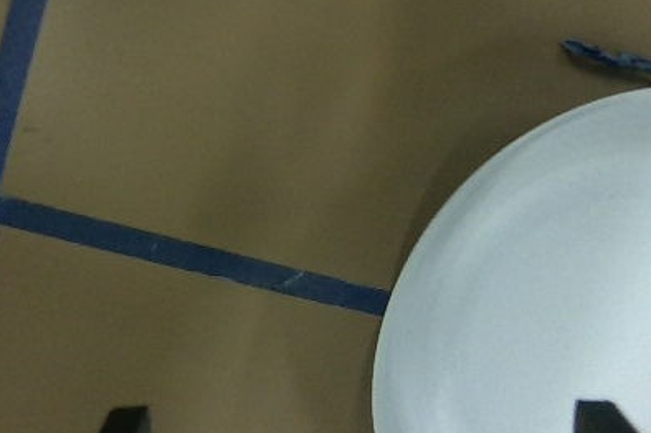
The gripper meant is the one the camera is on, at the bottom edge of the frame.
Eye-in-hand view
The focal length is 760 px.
What is the lateral distance, with direction, from the gripper tips to the plate seen at x=625, y=316? A rough figure will do.

Right 5 inches

depth of the plate seen at x=625, y=316
A rough figure will do.

12 inches

